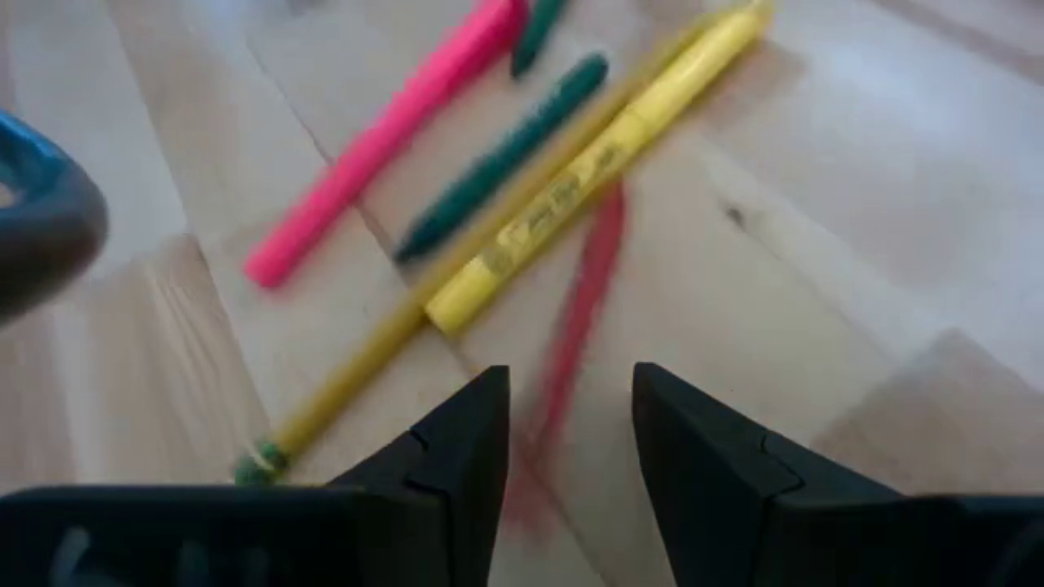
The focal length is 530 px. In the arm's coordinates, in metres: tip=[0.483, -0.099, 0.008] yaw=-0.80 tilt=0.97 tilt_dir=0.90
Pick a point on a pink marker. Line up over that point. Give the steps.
Pink marker: pixel (392, 132)
Spot straight below the gripper: (577, 402)
Error right in the image ≈ -0.049 m
Error up in the image ≈ 0.086 m
Image right, in the arm's axes = (cos(yaw), sin(yaw)) = (cos(-0.80), sin(-0.80)) = (0.697, -0.717)
Image up, in the arm's axes = (-sin(yaw), cos(yaw)) = (0.717, 0.697)
Move = error right · image right + error up · image up = -0.049 · (0.697, -0.717) + 0.086 · (0.717, 0.697) = (0.028, 0.095) m
Goal = tip + move = (0.483, -0.099) + (0.028, 0.095) = (0.511, -0.004) m
Distance to move = √(0.028² + 0.095²) = 0.099 m
Lined up before moving (within 0.02 m)? 0.099 ≥ 0.02, so no
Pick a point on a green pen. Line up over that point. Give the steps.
Green pen: pixel (508, 155)
Spot straight below the gripper: (577, 402)
Error right in the image ≈ -0.014 m
Error up in the image ≈ 0.073 m
Image right, in the arm's axes = (cos(yaw), sin(yaw)) = (cos(-0.80), sin(-0.80)) = (0.697, -0.717)
Image up, in the arm's axes = (-sin(yaw), cos(yaw)) = (0.717, 0.697)
Move = error right · image right + error up · image up = -0.014 · (0.697, -0.717) + 0.073 · (0.717, 0.697) = (0.043, 0.061) m
Goal = tip + move = (0.483, -0.099) + (0.043, 0.061) = (0.526, -0.038) m
Distance to move = √(0.043² + 0.061²) = 0.075 m
Lined up before moving (within 0.02 m)? 0.075 ≥ 0.02, so no
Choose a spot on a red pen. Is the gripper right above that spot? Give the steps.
Red pen: pixel (581, 294)
Spot straight below the gripper: (577, 402)
Error right in the image ≈ 0.002 m
Error up in the image ≈ 0.027 m
Image right, in the arm's axes = (cos(yaw), sin(yaw)) = (cos(-0.80), sin(-0.80)) = (0.697, -0.717)
Image up, in the arm's axes = (-sin(yaw), cos(yaw)) = (0.717, 0.697)
Move = error right · image right + error up · image up = 0.002 · (0.697, -0.717) + 0.027 · (0.717, 0.697) = (0.021, 0.017) m
Goal = tip + move = (0.483, -0.099) + (0.021, 0.017) = (0.504, -0.082) m
Distance to move = √(0.021² + 0.017²) = 0.027 m
Lined up (within 0.02 m)? 0.027 ≥ 0.02, so no
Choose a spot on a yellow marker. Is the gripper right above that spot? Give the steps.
Yellow marker: pixel (604, 147)
Spot straight below the gripper: (577, 402)
Error right in the image ≈ 0.012 m
Error up in the image ≈ 0.066 m
Image right, in the arm's axes = (cos(yaw), sin(yaw)) = (cos(-0.80), sin(-0.80)) = (0.697, -0.717)
Image up, in the arm's axes = (-sin(yaw), cos(yaw)) = (0.717, 0.697)
Move = error right · image right + error up · image up = 0.012 · (0.697, -0.717) + 0.066 · (0.717, 0.697) = (0.056, 0.037) m
Goal = tip + move = (0.483, -0.099) + (0.056, 0.037) = (0.539, -0.062) m
Distance to move = √(0.056² + 0.037²) = 0.067 m
Lined up (within 0.02 m)? 0.067 ≥ 0.02, so no
